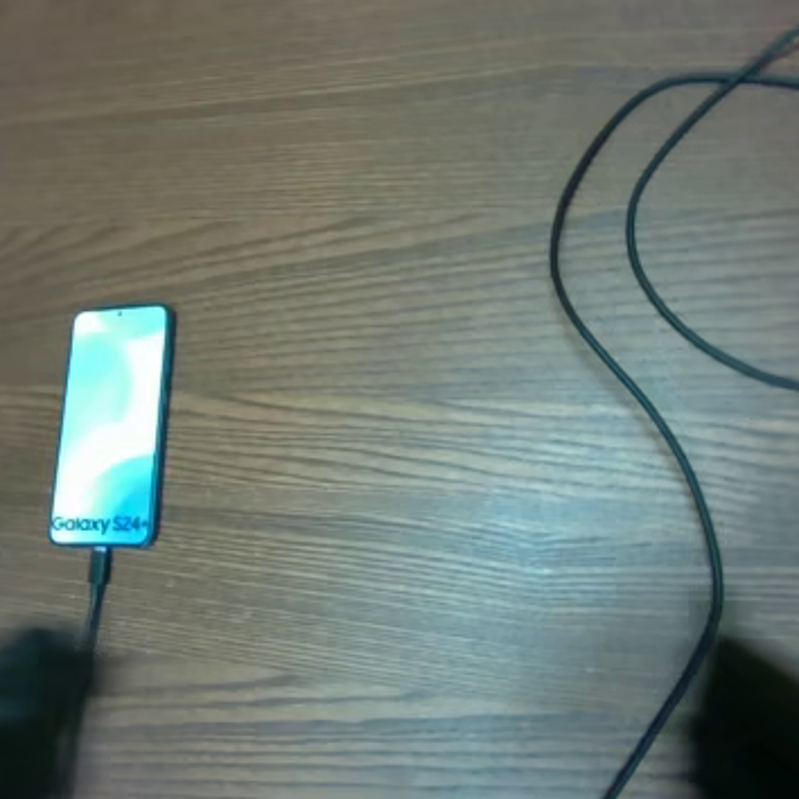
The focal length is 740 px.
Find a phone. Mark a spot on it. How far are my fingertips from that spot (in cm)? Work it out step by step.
Where the fingertips would meet: pixel (392, 660), depth ≈ 9.5 cm
Phone: pixel (120, 348), depth ≈ 48.5 cm
Forward = object depth - fingertip depth = 48.5 - 9.5 = 39.0 cm
Right of the fingertips ≈ -18.1 cm
Down from the fingertips ≈ -6.3 cm
Straight-line distance = √(forward² + right² + down²) = √(39.0² + (-18.1)² + (-6.3)²) = 43.5 cm
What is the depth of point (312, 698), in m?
0.41
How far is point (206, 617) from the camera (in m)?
0.44
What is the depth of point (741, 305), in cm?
40.6
